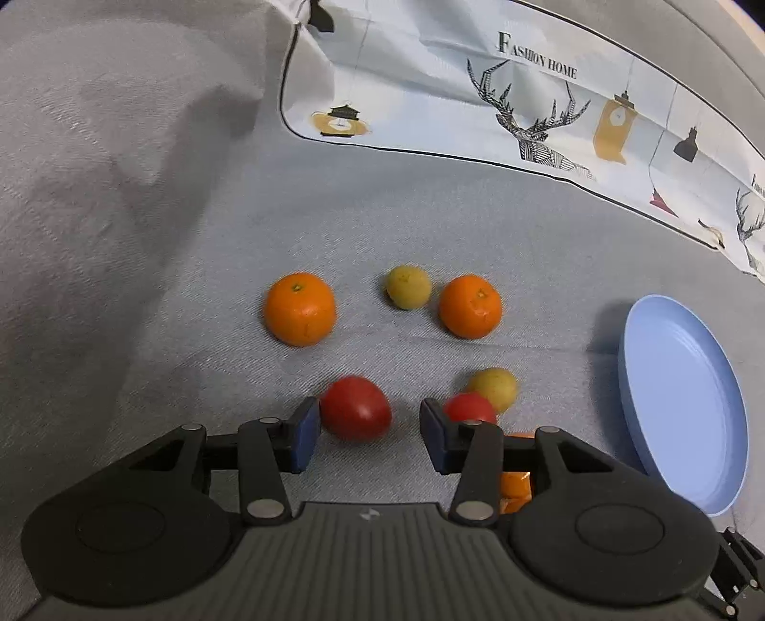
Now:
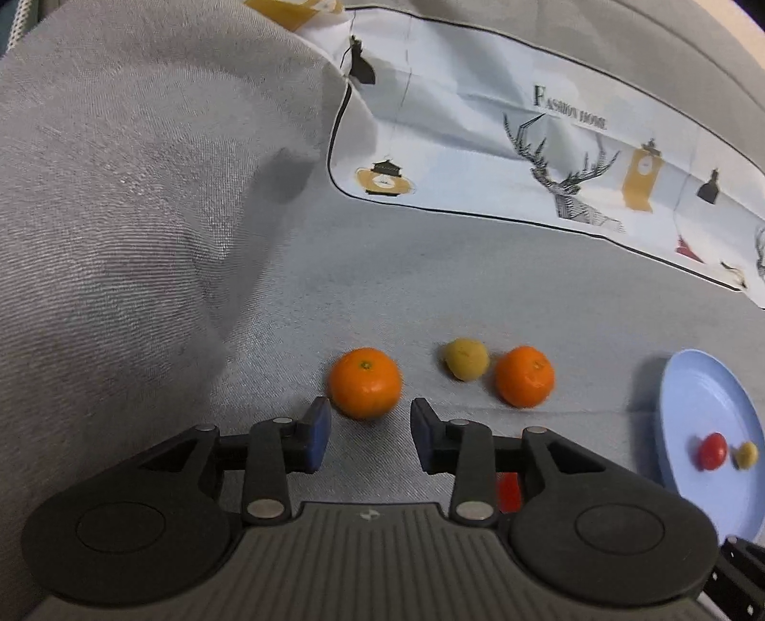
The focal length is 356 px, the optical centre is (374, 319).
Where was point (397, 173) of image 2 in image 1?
[355, 117]
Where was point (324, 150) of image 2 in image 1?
[272, 92]
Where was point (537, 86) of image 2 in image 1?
[501, 33]
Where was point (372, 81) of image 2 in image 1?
[330, 30]
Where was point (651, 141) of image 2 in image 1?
[625, 93]
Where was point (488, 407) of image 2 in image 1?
[431, 337]
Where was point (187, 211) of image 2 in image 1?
[116, 140]
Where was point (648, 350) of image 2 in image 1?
[611, 293]
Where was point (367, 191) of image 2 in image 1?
[321, 133]
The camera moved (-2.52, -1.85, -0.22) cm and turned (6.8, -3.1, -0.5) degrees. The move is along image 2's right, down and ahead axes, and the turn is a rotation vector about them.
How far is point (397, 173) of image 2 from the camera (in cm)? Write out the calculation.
Match in image 1: (355, 117)
Lens distortion: too large to triangulate
Estimated depth: about 37.4 cm
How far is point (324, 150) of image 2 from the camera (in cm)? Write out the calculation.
Match in image 1: (272, 92)
Lens distortion: too large to triangulate
Estimated depth: about 26.9 cm
